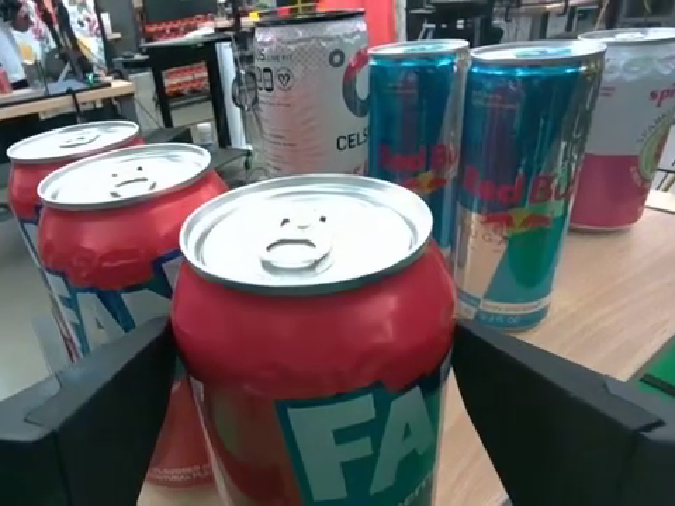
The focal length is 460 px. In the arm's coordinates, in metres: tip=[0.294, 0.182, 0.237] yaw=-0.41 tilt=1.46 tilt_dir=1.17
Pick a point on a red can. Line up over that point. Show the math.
Red can: at (310, 352)
Going straight down, the gripper lands at: (314, 336)
Gap right in the image ≈ -0.002 m
Gap up in the image ≈ -0.027 m
Image right, in the arm's axes = (cos(yaw), sin(yaw)) = (cos(-0.41), sin(-0.41)) = (0.917, -0.399)
Image up, in the arm's axes = (-sin(yaw), cos(yaw)) = (0.399, 0.917)
Move = gap right × image right + gap up × image up = -0.002 × (0.917, -0.399) + (-0.027) × (0.399, 0.917) = (-0.013, -0.024) m
Goal = tip + move = (0.294, 0.182) + (-0.013, -0.024) = (0.281, 0.158) m
Length of the move = √((-0.013)² + (-0.024)²) = 0.027 m
Lined up already (within 0.02 m)? 0.027 ≥ 0.02, so no
